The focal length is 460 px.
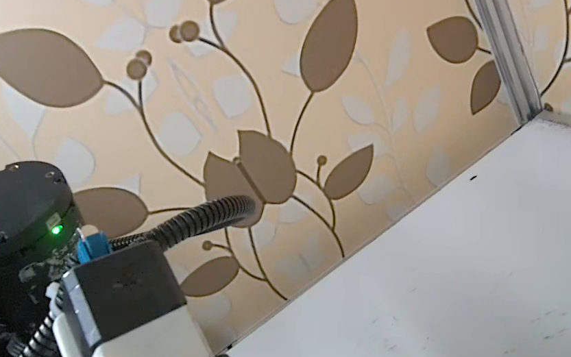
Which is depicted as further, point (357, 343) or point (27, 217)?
point (357, 343)

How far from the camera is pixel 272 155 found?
0.752 m

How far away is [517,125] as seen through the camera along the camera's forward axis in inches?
33.13

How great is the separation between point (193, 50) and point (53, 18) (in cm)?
18.7

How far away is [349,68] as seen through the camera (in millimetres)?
742

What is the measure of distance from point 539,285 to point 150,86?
0.565 meters

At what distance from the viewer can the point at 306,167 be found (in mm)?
771

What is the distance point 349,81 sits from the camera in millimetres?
749

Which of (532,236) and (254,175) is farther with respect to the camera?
(254,175)

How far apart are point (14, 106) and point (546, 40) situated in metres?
0.783

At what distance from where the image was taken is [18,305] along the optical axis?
0.680 feet

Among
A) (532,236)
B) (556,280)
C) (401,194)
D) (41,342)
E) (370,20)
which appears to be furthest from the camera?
(401,194)

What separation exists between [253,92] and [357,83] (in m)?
0.171

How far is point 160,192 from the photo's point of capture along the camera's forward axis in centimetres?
72.6

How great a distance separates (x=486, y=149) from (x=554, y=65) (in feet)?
0.583

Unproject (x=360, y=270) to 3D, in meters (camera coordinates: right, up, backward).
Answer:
(0.118, -0.135, -0.711)

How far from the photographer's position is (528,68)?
30.53 inches

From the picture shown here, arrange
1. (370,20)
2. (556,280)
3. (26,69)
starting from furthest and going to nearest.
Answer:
1. (370,20)
2. (26,69)
3. (556,280)

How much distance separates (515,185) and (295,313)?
37.4 cm

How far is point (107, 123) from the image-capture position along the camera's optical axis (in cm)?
67.9

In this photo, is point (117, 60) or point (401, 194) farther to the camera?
point (401, 194)

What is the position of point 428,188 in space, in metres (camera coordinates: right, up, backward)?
(0.262, -0.018, -0.839)

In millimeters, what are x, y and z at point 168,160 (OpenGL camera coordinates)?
(-179, 25, -714)
